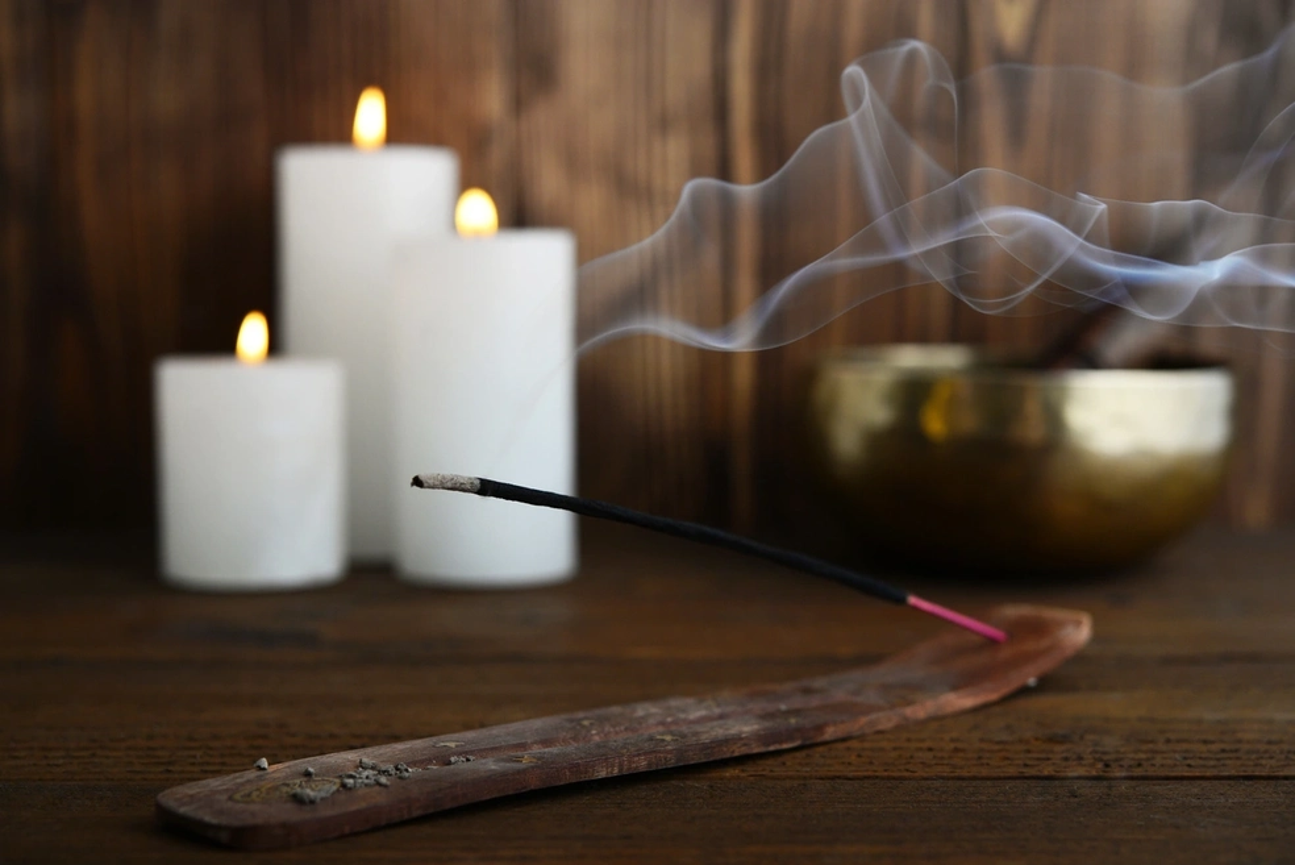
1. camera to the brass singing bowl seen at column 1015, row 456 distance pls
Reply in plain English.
About 0.685 m.
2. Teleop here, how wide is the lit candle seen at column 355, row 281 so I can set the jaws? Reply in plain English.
Probably around 0.063 m.
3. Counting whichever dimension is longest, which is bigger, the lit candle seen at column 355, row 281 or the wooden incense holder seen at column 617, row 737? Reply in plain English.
That would be the wooden incense holder.
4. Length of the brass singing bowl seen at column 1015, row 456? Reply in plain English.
around 0.138 m
